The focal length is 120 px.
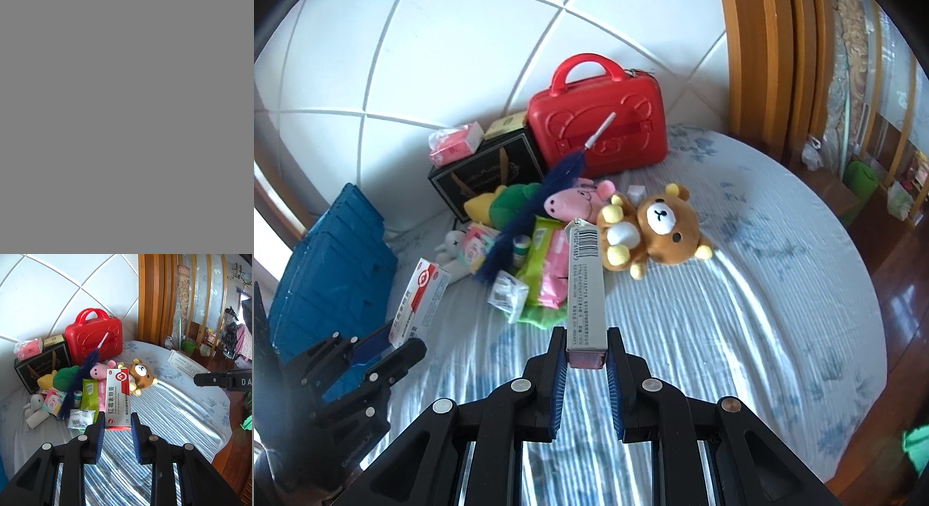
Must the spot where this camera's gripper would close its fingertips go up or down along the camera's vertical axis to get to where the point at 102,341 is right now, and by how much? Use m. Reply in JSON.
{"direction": "up", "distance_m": 0.215}

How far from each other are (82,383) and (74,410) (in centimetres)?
11.4

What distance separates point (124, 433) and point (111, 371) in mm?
288

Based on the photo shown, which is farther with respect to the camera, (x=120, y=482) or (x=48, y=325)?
(x=48, y=325)

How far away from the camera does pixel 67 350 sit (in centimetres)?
51.8

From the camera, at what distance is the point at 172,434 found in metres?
0.358

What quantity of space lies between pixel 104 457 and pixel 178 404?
1.143ft

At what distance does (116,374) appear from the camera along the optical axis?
0.460 ft

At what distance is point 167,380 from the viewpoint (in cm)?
56.1

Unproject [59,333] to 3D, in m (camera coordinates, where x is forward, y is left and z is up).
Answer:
(0.562, 0.367, 0.266)

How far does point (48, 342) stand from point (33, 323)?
0.155m

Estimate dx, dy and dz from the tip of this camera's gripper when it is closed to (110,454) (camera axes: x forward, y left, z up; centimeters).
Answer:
(17.9, 3.2, -18.2)

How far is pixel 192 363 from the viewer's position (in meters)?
0.169

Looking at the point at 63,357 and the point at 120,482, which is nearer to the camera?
the point at 120,482

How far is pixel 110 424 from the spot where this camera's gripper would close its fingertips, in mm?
21

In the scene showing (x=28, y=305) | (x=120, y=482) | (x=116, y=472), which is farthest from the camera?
(x=28, y=305)

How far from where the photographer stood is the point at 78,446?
0.216ft

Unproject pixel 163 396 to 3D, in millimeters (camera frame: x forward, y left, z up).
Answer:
(485, -162, -69)

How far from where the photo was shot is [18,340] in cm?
39.3

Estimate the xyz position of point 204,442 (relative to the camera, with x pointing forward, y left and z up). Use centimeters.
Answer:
(31.8, -29.2, -22.1)

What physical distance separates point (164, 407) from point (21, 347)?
2.124ft

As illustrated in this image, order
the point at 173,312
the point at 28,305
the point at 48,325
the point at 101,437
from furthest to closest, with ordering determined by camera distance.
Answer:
the point at 173,312 → the point at 48,325 → the point at 28,305 → the point at 101,437

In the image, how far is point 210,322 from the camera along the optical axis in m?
1.130

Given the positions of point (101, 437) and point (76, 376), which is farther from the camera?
point (76, 376)

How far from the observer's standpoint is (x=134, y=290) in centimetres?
74.0

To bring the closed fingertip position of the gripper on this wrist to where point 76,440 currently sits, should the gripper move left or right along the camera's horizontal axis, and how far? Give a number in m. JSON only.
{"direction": "left", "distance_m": 0.025}

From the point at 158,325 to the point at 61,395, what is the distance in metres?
0.934
